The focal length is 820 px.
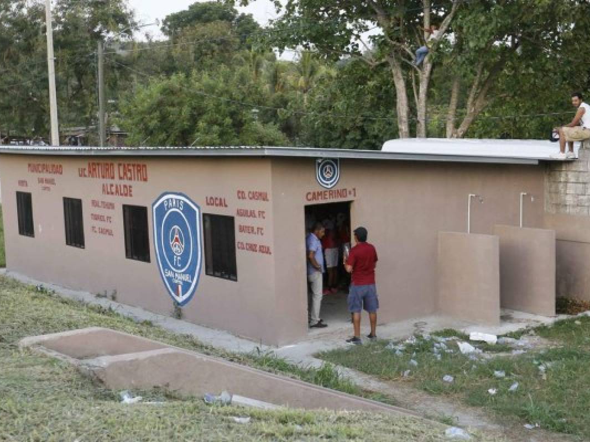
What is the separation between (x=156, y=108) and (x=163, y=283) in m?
18.2

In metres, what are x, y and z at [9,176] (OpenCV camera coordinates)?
(-6.66, -1.04, 19.16)

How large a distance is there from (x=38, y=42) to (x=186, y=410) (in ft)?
108

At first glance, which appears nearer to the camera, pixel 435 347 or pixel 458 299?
pixel 435 347

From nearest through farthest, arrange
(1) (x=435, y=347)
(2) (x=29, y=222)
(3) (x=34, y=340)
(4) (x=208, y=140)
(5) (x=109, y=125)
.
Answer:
(3) (x=34, y=340), (1) (x=435, y=347), (2) (x=29, y=222), (4) (x=208, y=140), (5) (x=109, y=125)

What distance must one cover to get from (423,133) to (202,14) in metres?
46.5

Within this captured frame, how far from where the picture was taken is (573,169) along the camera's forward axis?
15.4m

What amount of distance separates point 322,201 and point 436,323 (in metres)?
2.97

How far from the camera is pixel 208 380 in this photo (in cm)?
647

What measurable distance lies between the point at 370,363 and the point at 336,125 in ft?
53.0

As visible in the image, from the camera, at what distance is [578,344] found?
12.2 m

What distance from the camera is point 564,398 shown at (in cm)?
928

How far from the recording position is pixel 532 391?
376 inches

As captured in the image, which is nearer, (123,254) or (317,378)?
(317,378)

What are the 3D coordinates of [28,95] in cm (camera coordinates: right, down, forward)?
(-1144, -537, 3522)

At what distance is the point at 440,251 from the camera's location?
1413 cm

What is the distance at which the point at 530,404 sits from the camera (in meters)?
9.01

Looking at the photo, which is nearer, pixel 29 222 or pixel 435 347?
pixel 435 347

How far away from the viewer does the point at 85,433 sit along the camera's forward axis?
14.9 ft

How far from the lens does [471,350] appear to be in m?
11.6

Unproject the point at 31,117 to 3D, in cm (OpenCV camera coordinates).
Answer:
(-1161, -454, 3612)

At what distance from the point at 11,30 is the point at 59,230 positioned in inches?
829

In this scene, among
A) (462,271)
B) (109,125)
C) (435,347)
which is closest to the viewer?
(435,347)
